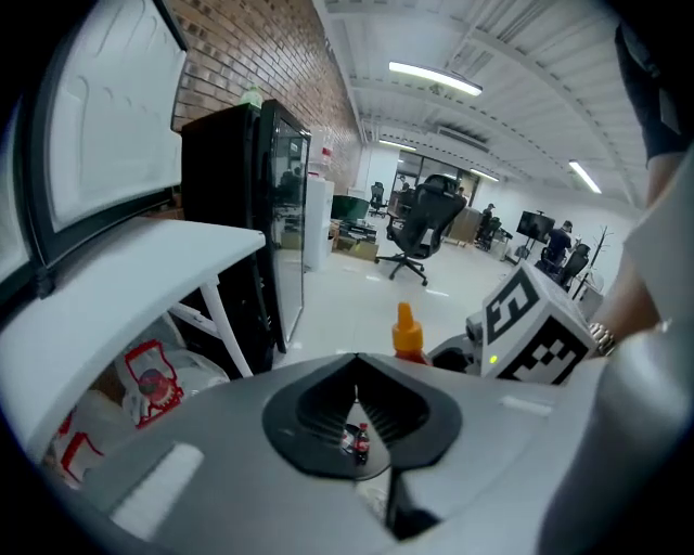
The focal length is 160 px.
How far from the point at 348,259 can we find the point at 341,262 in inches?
5.76

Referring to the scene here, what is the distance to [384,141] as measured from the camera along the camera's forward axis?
151.85 inches

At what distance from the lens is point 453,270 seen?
90.92 inches

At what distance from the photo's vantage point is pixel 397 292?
150.5 cm

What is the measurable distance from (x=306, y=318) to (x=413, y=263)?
142.0 centimetres

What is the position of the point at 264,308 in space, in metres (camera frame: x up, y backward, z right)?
(-0.144, -0.632, -0.368)

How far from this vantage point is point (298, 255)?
2.654ft

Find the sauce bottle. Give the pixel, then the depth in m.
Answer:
(408, 334), 0.142 m

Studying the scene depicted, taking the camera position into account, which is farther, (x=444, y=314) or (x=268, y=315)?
(x=444, y=314)

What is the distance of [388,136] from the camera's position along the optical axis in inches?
150.88

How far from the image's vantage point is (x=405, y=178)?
13.992 ft

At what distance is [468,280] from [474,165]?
4.316 m

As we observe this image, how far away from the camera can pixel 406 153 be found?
3999 mm

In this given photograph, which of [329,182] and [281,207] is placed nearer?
[281,207]

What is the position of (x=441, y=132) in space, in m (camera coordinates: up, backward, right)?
(3.249, -2.749, 2.067)

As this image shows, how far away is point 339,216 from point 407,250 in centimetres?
145.5

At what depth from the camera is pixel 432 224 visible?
1.328m

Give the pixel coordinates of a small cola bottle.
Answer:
[361, 442]

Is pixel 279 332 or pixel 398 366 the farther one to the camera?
pixel 279 332
